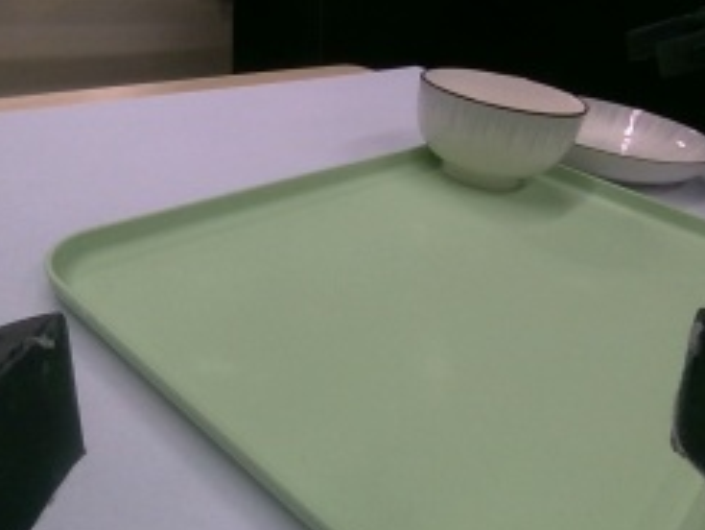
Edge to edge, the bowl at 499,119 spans 0.10 m.
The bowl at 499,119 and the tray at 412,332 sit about 0.18 m from each other.
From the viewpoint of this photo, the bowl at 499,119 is 0.39 m away.
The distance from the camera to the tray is 0.27 m.
